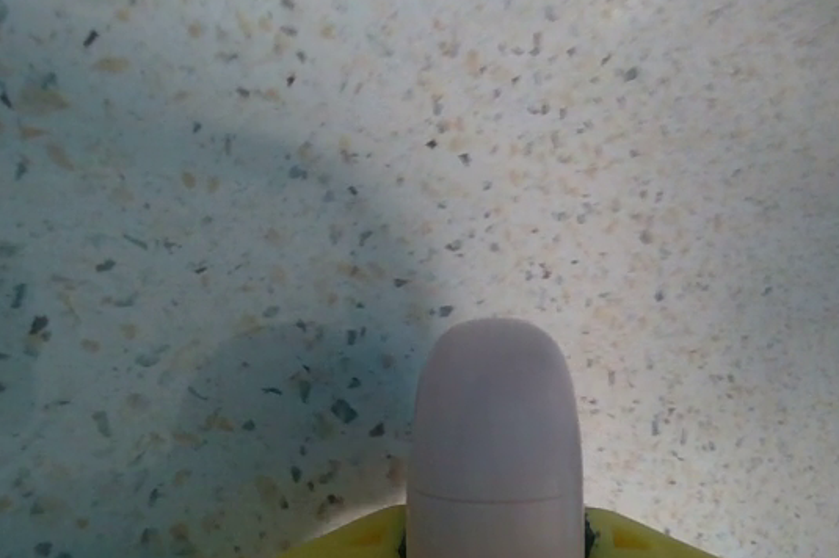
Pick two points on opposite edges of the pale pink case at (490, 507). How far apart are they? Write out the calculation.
Actual span ≈ 2.1 cm
Edge pixels: (406, 507), (584, 507)
Apparent span = 584 - 406 = 178 px
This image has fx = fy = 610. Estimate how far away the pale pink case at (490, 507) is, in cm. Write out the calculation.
Depth = focal length × actual span / apparent span = 610 × 2.1 / 178 = 7.2 cm
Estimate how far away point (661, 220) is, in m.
0.174
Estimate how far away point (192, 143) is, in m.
0.087
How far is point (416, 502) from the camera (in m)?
0.071
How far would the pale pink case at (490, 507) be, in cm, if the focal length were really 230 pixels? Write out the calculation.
Depth = focal length × actual span / apparent span = 230 × 2.1 / 178 = 2.7 cm
